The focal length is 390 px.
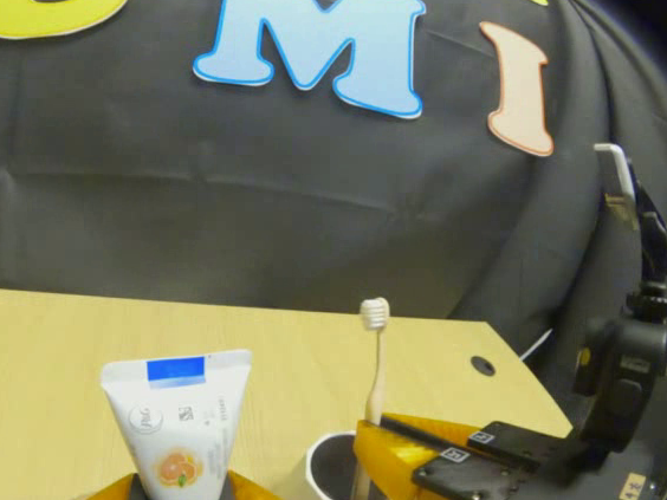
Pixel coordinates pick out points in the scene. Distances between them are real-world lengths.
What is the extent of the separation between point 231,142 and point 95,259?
13.94 inches

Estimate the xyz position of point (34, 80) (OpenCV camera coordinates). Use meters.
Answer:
(-0.474, -0.382, 0.464)

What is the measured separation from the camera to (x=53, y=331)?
40.8 centimetres

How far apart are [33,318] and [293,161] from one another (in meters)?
0.534

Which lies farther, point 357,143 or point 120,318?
point 357,143

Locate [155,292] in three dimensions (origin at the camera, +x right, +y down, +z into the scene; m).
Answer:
(-0.339, 0.090, 0.664)

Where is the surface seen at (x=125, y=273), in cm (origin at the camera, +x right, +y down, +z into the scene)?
(-38.5, 4.5, 63.1)

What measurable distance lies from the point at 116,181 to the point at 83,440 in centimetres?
49.9

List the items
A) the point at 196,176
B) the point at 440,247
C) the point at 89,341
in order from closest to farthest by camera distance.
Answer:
the point at 89,341
the point at 196,176
the point at 440,247

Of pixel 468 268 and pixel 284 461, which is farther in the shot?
pixel 468 268

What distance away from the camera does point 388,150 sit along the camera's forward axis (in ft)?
2.369

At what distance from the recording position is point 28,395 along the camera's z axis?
28.7 cm

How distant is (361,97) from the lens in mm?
665

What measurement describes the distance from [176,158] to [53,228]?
274mm

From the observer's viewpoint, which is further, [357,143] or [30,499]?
[357,143]

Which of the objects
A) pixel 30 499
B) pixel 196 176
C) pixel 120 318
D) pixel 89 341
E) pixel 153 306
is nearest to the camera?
pixel 30 499

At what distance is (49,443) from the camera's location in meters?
0.243

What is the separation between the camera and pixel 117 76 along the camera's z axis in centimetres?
52.2

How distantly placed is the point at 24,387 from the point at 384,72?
0.813 m

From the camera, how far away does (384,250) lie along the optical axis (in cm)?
79.6

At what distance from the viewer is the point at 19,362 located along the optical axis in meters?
0.326

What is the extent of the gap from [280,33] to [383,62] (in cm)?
19.5

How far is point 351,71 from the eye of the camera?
643mm
